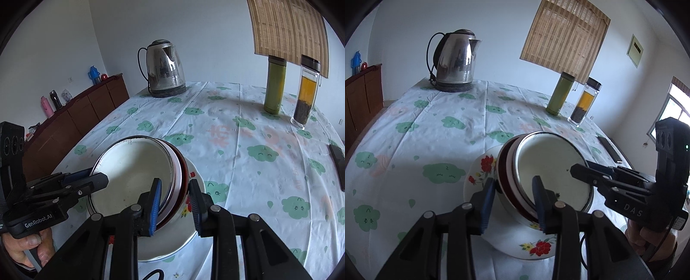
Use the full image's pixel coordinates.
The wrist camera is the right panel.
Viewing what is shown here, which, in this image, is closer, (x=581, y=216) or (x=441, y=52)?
(x=581, y=216)

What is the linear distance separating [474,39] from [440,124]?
351mm

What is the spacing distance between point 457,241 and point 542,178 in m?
0.143

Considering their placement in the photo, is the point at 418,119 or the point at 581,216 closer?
the point at 581,216

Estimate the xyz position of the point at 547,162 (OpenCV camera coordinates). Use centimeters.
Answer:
(4.7, 2.1, 17.8)

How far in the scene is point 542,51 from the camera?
143.0 cm

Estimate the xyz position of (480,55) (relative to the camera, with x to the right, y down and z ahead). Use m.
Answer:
(-0.407, -1.141, 1.322)

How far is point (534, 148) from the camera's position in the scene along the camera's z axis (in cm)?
16.9

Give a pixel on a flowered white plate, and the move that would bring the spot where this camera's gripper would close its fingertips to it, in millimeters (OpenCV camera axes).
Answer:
(539, 245), offset (29, 75, -15)

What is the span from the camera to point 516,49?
1.353 metres

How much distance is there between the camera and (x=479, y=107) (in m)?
0.379

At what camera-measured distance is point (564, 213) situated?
6.8 cm

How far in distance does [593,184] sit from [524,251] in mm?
105

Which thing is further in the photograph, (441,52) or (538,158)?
(441,52)

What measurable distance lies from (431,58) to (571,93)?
2.135 m

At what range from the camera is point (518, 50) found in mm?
1363

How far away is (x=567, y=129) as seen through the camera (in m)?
0.452

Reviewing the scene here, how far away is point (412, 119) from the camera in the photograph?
10.01 inches
